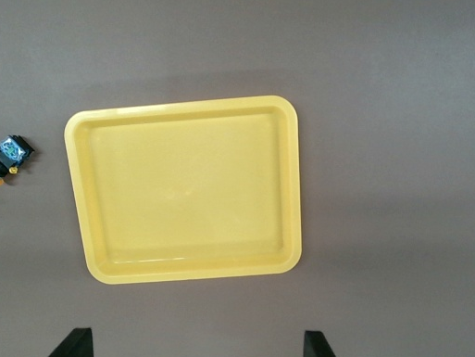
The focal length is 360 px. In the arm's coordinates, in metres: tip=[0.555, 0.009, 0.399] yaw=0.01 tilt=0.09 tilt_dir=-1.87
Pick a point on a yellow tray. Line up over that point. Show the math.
Yellow tray: pixel (187, 189)
Where the gripper would land: (223, 195)
Error right in the picture ≈ -0.056 m
Error up in the picture ≈ 0.010 m
Picture right, in the arm's axes = (cos(yaw), sin(yaw)) = (cos(0.01), sin(0.01)) = (1.000, 0.010)
Picture up, in the arm's axes = (-sin(yaw), cos(yaw)) = (-0.010, 1.000)
Move = error right · picture right + error up · picture up = -0.056 · (1.000, 0.010) + 0.010 · (-0.010, 1.000) = (-0.056, 0.009) m
Target = tip + move = (0.555, 0.009) + (-0.056, 0.009) = (0.499, 0.018) m
Distance to move = √((-0.056)² + 0.009²) = 0.057 m
Lined up before the move (within 0.02 m)? 0.057 ≥ 0.02, so no
